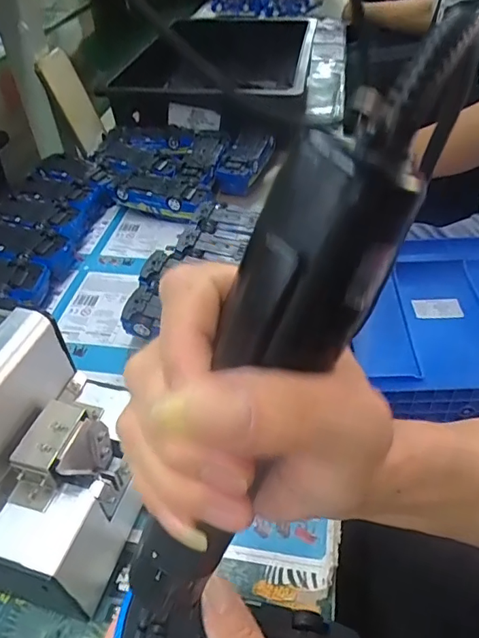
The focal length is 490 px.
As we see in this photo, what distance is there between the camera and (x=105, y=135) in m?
0.765

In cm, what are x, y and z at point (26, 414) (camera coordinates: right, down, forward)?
(-13.3, 6.0, 30.7)

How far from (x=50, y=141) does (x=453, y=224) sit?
0.750 meters

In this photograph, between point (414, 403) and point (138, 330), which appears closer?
point (138, 330)

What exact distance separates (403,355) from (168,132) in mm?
486

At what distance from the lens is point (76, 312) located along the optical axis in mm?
526

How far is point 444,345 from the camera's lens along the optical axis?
68.6 centimetres

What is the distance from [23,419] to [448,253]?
0.692 meters

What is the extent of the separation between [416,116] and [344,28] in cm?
154.5

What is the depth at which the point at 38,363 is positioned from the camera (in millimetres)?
313

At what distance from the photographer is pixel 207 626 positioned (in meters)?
0.242

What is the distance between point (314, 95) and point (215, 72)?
238mm

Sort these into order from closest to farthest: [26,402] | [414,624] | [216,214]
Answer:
[26,402] → [414,624] → [216,214]

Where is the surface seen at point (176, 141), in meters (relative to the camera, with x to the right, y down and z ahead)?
(-0.097, -0.273, 0.757)

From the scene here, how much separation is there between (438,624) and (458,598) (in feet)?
0.108

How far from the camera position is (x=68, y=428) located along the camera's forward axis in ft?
0.963

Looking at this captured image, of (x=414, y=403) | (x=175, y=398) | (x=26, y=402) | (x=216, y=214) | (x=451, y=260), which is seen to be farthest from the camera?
(x=451, y=260)

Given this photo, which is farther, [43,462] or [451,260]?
[451,260]

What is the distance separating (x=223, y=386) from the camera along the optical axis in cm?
12.5

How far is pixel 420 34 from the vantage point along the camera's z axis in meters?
1.384

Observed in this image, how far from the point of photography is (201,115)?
0.793 meters

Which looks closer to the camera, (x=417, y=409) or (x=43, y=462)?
(x=43, y=462)

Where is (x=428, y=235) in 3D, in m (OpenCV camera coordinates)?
(0.394, -0.173, 1.022)
